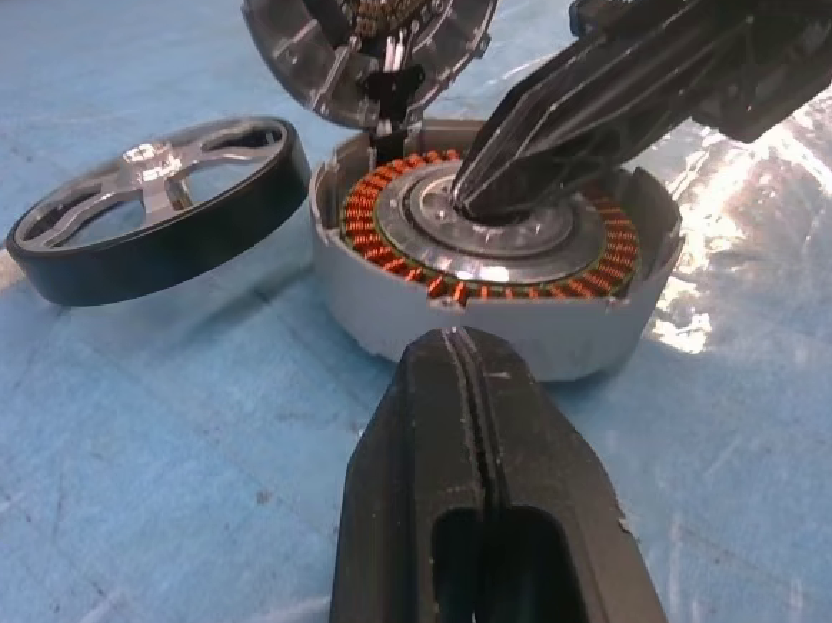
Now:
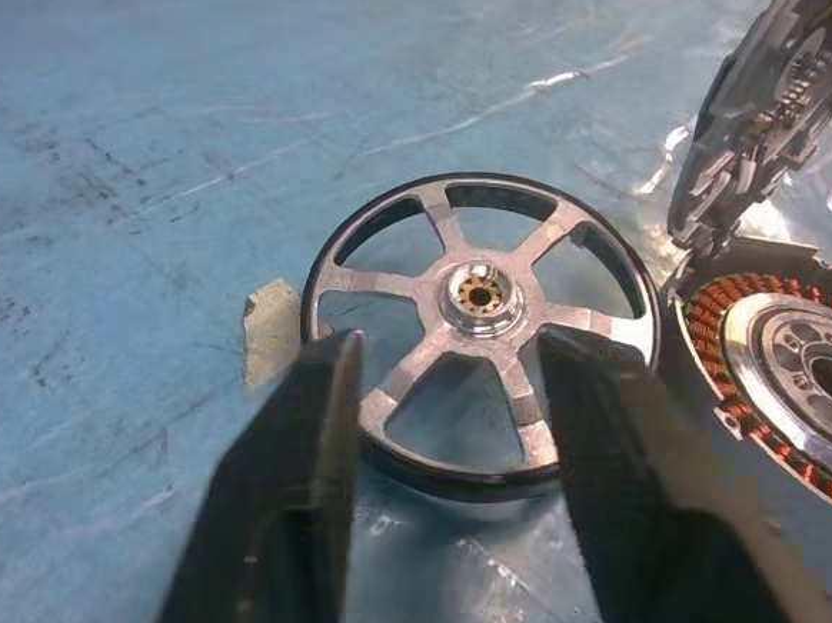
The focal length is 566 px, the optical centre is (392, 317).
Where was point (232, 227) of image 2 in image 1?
[15, 193]
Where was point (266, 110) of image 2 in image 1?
[83, 113]
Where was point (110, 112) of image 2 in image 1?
out of view
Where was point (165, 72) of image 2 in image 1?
[1, 97]
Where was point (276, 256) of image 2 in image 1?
hidden
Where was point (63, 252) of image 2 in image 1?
out of view
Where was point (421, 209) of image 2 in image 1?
hidden
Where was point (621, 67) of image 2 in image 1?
hidden
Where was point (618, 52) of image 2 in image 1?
hidden
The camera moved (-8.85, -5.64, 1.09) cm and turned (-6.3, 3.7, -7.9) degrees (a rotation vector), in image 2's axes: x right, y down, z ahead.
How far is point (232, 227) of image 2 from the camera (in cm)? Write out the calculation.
Same point in image 1: (15, 193)
Lens distortion: small
With the camera's turn undone = (15, 193) rotated by (6.3, -3.7, 7.9) degrees = (-28, 60)
Parallax in x = -28 - 232 = -260 px
Pixels from centre = -28 - 392 = -420 px
Depth = (focal length × move right - pixels from centre × move ahead) / parallax = (566 × (-8.85) - (-420) × 1.09) / (-260) = (-5009.1 - (-457.8)) / (-260) = -4551.3 / (-260) = 17.5 cm
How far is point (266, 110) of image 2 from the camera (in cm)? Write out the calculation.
Same point in image 1: (83, 113)
Lens distortion: small
With the camera's turn undone = (83, 113) rotated by (6.3, -3.7, 7.9) degrees = (54, -18)
Parallax in x = 54 - 266 = -212 px
Pixels from centre = 54 - 392 = -338 px
Depth = (focal length × move right - pixels from centre × move ahead) / parallax = (566 × (-8.85) - (-338) × 1.09) / (-212) = (-5009.1 - (-368.42)) / (-212) = -4640.68 / (-212) = 21.9 cm
